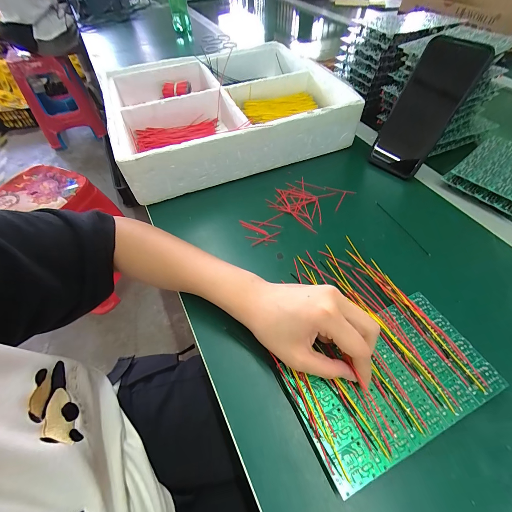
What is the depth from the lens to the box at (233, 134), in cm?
47.7
